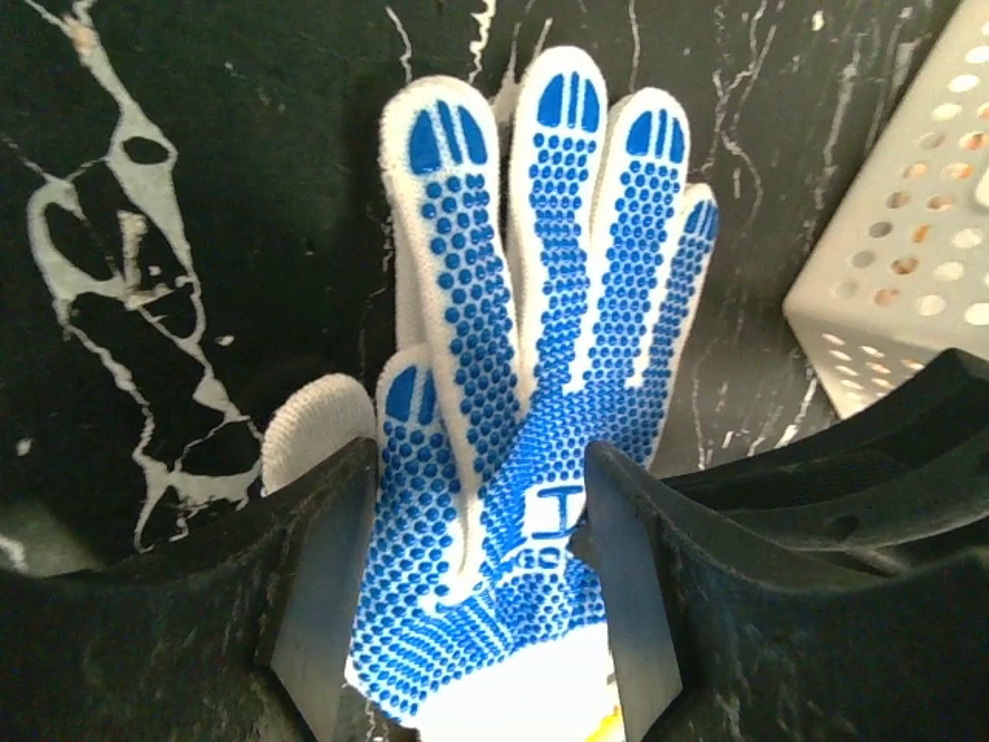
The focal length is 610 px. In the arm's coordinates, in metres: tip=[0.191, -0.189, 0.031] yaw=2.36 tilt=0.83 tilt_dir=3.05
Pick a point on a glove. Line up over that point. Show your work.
Glove: pixel (523, 367)
Spot straight below the gripper: (479, 452)
Error right in the image ~ 0.016 m
Error up in the image ~ 0.018 m
Image right, in the arm's axes = (cos(yaw), sin(yaw)) = (cos(2.36), sin(2.36)) = (-0.710, 0.704)
Image up, in the arm's axes = (-sin(yaw), cos(yaw)) = (-0.704, -0.710)
Move = error right * image right + error up * image up = 0.016 * (-0.710, 0.704) + 0.018 * (-0.704, -0.710) = (-0.024, -0.002) m
New position = tip + move = (0.191, -0.189) + (-0.024, -0.002) = (0.167, -0.191) m
Length of the move = sqrt((-0.024)**2 + (-0.002)**2) = 0.024 m
Lined up already (within 0.02 m)? 0.024 >= 0.02, so no
